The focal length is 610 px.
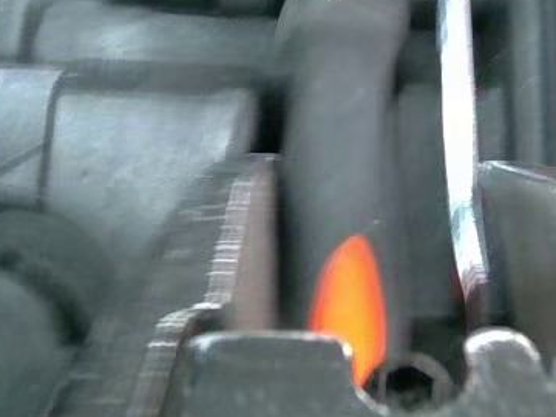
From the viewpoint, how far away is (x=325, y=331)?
0.341 feet

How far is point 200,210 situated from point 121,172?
1.13 inches

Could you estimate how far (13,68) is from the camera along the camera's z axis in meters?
0.118

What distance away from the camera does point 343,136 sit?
0.361 ft

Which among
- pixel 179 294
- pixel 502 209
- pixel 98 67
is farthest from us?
pixel 98 67

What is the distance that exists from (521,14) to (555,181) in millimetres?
40

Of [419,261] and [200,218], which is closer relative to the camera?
[200,218]

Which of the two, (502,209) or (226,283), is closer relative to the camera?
(226,283)

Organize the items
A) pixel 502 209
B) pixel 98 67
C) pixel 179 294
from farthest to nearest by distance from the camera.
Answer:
pixel 98 67 > pixel 502 209 > pixel 179 294

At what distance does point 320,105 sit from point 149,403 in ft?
0.210

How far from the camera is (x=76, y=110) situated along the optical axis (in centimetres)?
11.0

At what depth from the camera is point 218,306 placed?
0.213ft

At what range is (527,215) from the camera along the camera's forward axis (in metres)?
0.092

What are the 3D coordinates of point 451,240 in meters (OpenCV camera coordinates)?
(0.034, 0.006, 0.116)

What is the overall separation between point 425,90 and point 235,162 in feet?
0.137

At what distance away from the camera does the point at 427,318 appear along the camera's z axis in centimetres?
11.5

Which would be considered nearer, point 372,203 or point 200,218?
point 200,218

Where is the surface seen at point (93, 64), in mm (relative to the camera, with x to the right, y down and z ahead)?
(-37, -29, 123)

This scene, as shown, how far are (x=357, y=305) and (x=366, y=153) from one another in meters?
0.028

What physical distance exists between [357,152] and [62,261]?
0.056 meters

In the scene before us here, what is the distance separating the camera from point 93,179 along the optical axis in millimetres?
109

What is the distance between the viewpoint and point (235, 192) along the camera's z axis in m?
0.093

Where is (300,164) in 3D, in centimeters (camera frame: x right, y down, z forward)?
(0.4, -0.8, 10.8)
